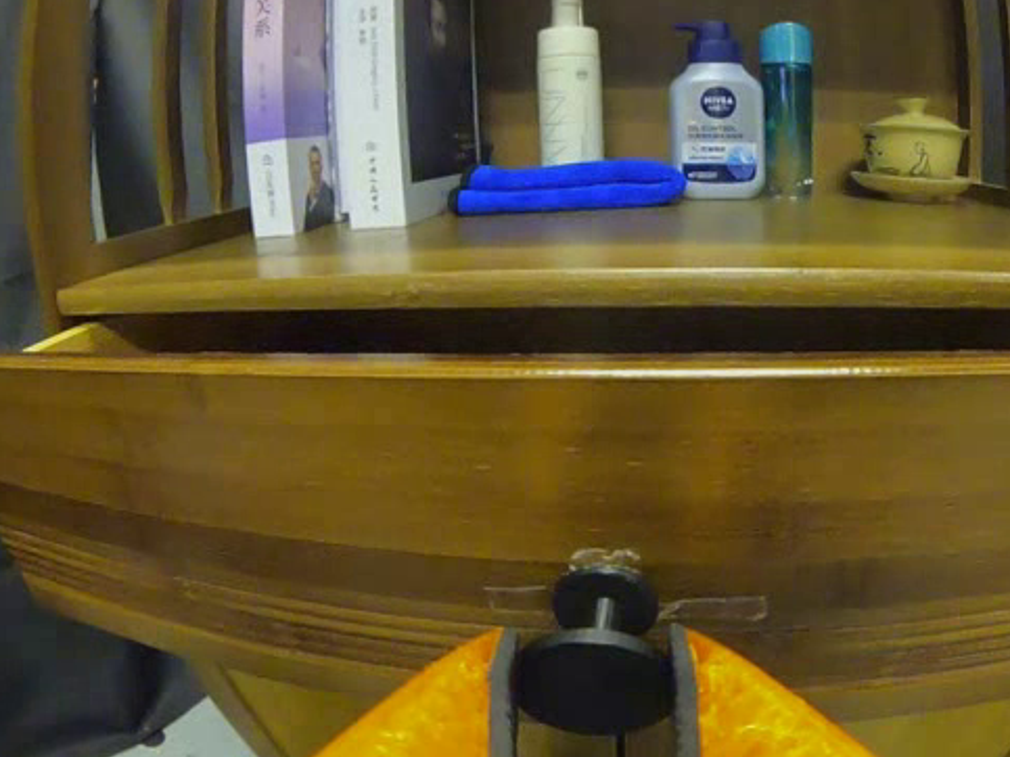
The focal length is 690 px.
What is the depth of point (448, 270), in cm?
23.1
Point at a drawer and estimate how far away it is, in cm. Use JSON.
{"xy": [655, 469], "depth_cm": 15.7}
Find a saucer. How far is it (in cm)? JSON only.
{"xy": [910, 187], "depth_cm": 42.0}
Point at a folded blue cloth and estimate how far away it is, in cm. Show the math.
Location: (574, 187)
Opposite edges: (458, 192), (687, 180)
Apparent size = √((687 - 458)² + (192 - 180)²) = 229 px
Real size ≈ 13.5 cm
Distance from the camera = focal length × real size / apparent size = 690 × 13.5 / 229 = 40.7 cm
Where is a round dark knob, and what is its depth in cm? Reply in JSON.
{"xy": [597, 676], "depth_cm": 13.4}
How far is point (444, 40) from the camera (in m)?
0.393
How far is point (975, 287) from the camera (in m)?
0.207
